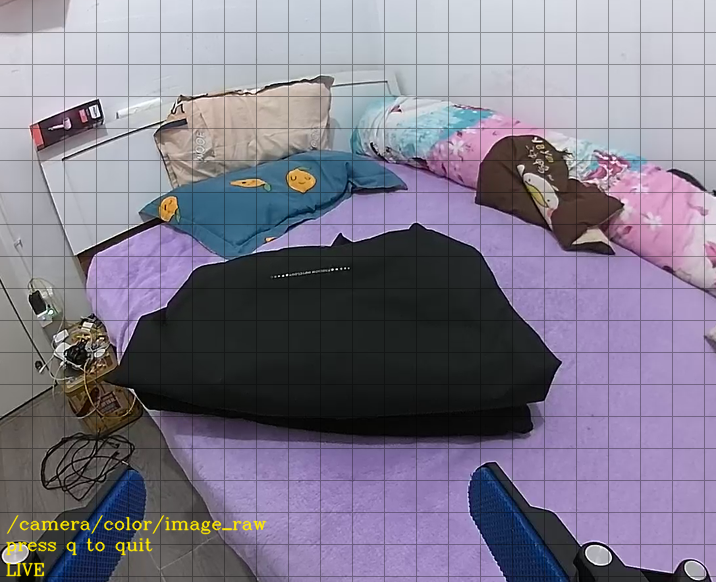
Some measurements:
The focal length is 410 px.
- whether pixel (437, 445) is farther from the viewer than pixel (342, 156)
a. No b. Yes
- a.
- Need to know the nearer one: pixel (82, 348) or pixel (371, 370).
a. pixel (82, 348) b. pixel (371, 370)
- b.
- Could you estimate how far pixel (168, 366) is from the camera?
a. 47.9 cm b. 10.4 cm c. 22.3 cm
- a.
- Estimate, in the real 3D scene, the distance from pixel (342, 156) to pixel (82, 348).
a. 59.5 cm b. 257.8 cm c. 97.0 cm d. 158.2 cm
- c.
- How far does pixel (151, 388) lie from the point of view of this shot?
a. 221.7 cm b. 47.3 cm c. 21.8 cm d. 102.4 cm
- b.
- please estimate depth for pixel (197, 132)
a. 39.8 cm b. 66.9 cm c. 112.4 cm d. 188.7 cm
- c.
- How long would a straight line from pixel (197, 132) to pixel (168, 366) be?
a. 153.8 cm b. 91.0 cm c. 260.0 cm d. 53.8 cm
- b.
